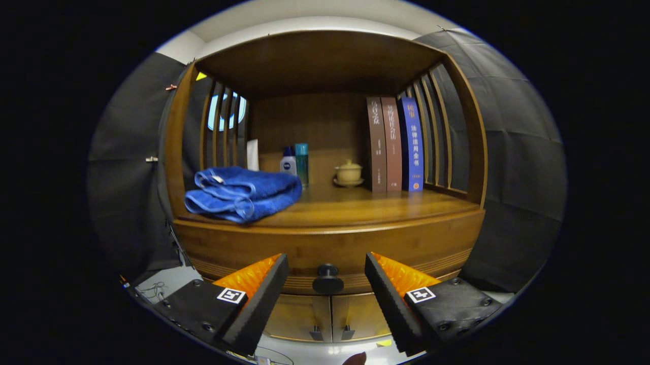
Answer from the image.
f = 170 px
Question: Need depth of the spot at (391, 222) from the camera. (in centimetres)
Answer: 20.5 centimetres

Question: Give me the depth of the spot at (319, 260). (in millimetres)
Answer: 198 millimetres

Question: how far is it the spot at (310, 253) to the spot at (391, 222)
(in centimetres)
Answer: 11.5 centimetres

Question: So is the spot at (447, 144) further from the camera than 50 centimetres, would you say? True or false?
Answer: false

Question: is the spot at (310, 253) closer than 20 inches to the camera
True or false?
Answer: true

